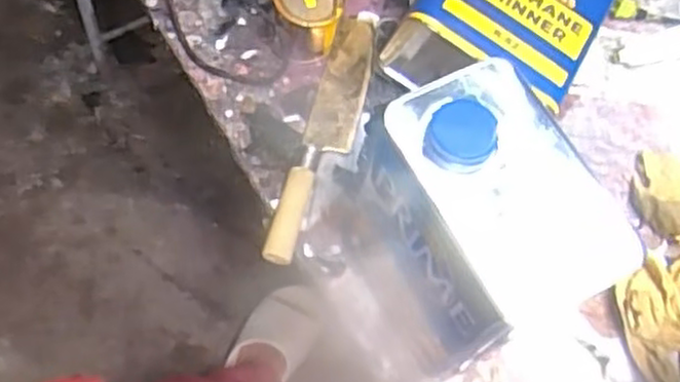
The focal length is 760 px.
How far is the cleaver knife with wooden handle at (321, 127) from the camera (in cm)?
78.0
